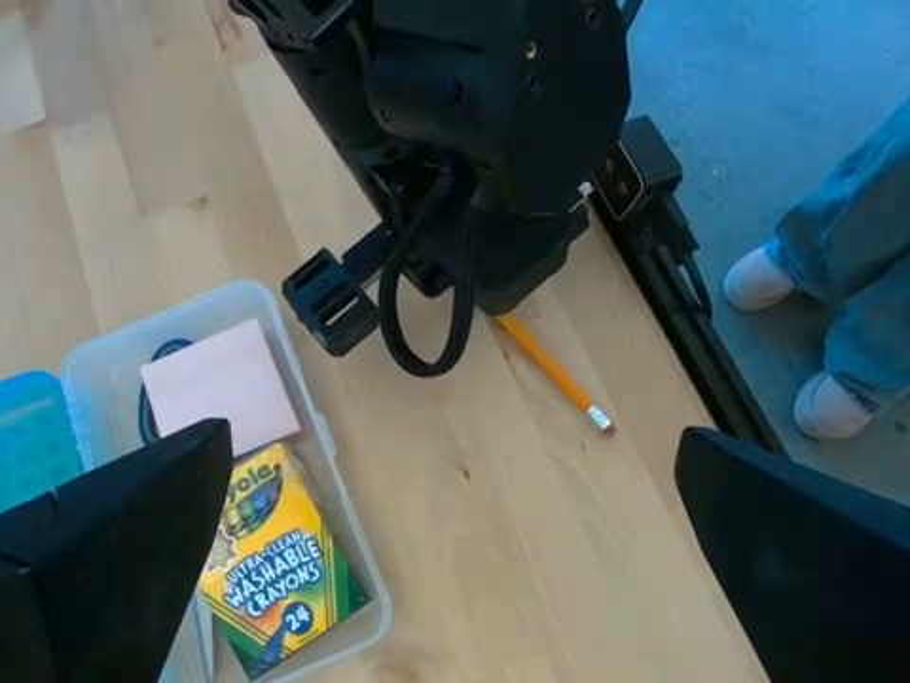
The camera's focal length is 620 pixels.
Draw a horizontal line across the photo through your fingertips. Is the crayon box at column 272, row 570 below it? Yes.
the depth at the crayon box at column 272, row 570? Its depth is about 31.5 centimetres.
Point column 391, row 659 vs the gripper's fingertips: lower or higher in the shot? Point column 391, row 659 is lower in the shot.
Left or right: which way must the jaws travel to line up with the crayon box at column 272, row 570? Confirmed: left.
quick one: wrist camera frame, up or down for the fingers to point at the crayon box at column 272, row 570 Down, toward the crayon box at column 272, row 570.
